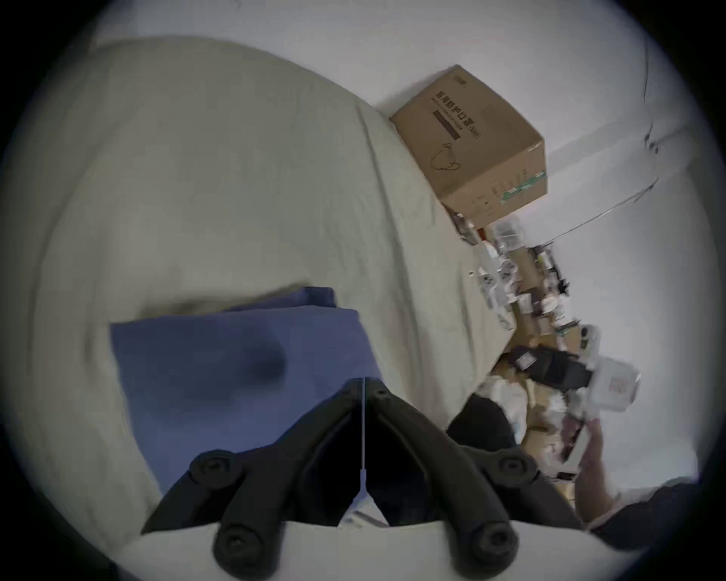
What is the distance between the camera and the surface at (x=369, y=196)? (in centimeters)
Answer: 38.5
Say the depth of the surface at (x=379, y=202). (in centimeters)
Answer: 40.4
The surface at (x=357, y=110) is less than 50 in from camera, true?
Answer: Yes.
